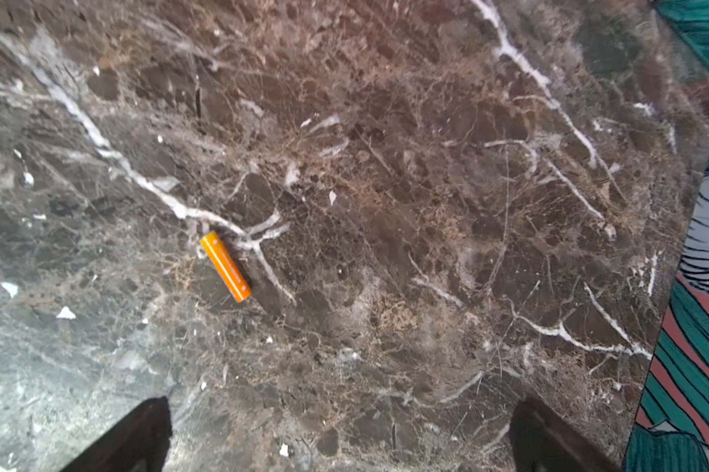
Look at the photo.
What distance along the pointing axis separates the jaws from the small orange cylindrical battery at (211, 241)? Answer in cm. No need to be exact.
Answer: about 12 centimeters
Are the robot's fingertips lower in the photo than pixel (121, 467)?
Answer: no
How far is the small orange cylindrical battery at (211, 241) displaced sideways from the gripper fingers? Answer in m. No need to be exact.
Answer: 0.07 meters to the left
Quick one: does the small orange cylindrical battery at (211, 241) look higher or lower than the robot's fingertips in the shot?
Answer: higher
